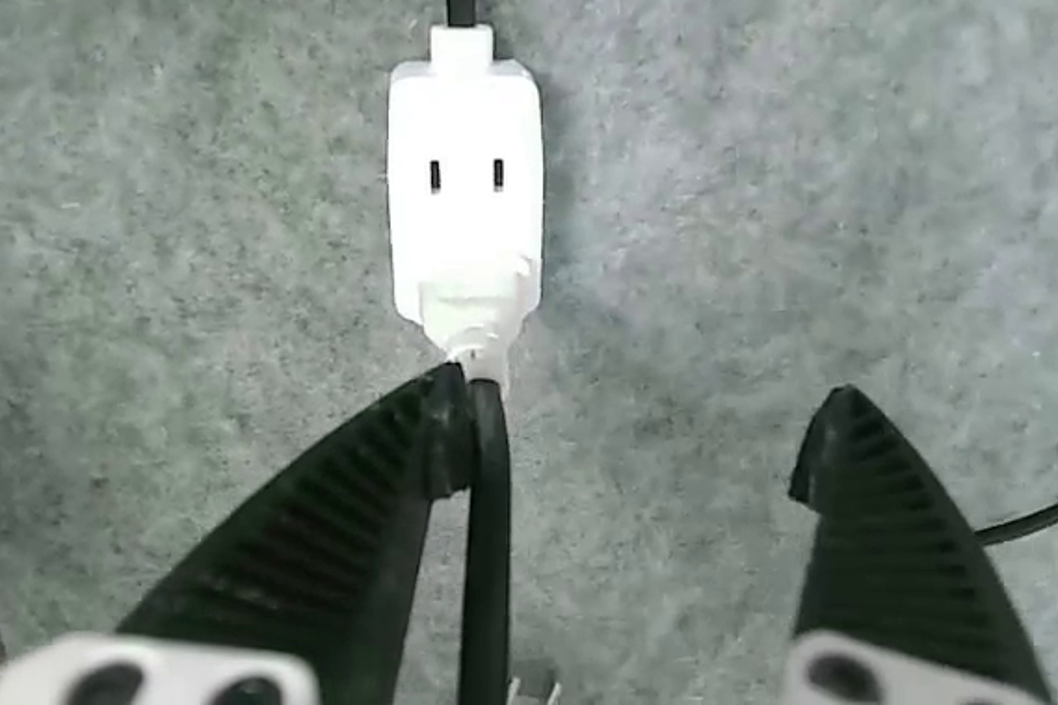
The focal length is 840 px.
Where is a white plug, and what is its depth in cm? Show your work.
Pixel: (463, 110)
Opposite edges: (389, 206), (542, 206)
Apparent size = 542 − 389 = 153 px
Actual size ≈ 2.8 cm
Distance = focal length × actual size / apparent size = 840 × 2.8 / 153 = 15.4 cm
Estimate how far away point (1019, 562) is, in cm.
24.0
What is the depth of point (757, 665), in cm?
24.9
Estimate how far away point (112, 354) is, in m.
0.19
